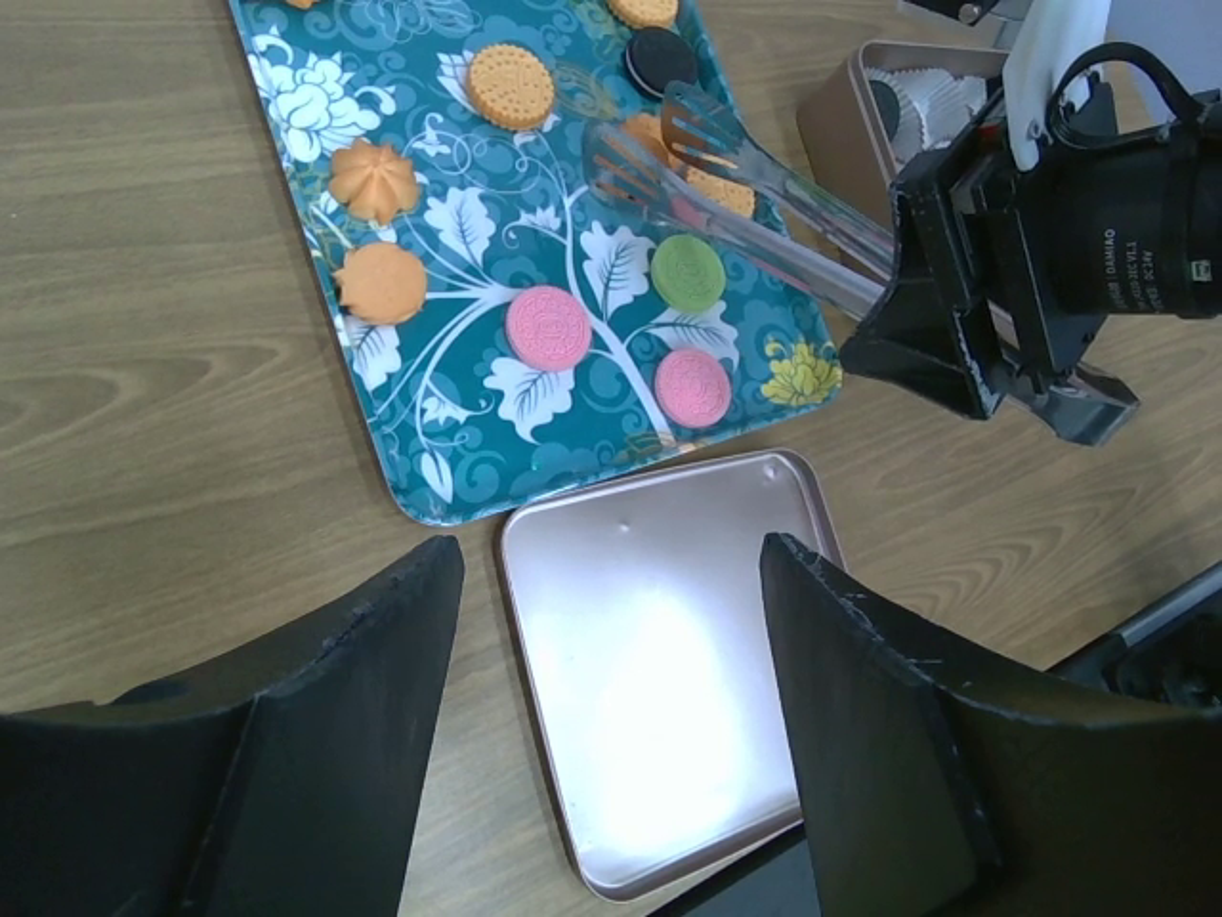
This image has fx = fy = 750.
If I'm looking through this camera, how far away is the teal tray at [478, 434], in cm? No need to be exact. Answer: 36 centimeters
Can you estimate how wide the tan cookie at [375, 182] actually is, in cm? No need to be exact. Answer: 4 centimeters
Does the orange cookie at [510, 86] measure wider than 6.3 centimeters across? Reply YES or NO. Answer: NO
